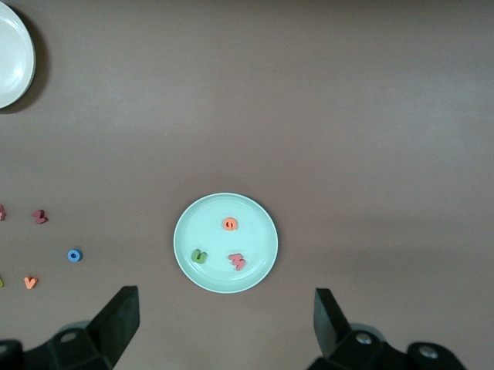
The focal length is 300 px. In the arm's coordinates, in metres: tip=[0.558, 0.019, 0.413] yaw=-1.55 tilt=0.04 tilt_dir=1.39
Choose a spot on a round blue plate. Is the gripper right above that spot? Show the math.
Round blue plate: pixel (201, 233)
Spot straight below the gripper: (250, 194)
Error right in the picture ≈ -0.096 m
Error up in the picture ≈ -0.076 m
Picture right, in the arm's axes = (cos(yaw), sin(yaw)) = (cos(-1.55), sin(-1.55)) = (0.021, -1.000)
Picture up, in the arm's axes = (-sin(yaw), cos(yaw)) = (1.000, 0.021)
Move = error right × picture right + error up × picture up = -0.096 × (0.021, -1.000) + (-0.076) × (1.000, 0.021) = (-0.078, 0.094) m
New position = tip + move = (0.558, 0.019) + (-0.078, 0.094) = (0.480, 0.113) m
Length of the move = √((-0.078)² + 0.094²) = 0.122 m
Lined up (within 0.02 m)? 0.122 ≥ 0.02, so no
